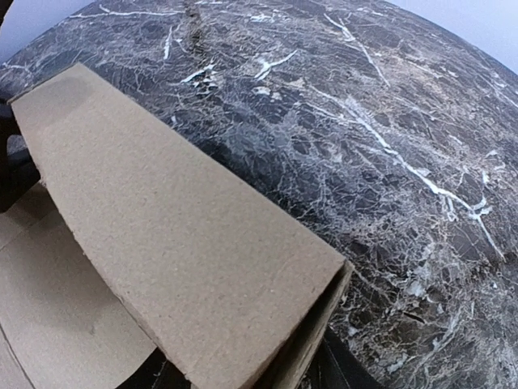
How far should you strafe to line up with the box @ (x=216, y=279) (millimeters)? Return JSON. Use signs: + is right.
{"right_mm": -9}
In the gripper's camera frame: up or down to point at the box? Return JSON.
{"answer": "up"}
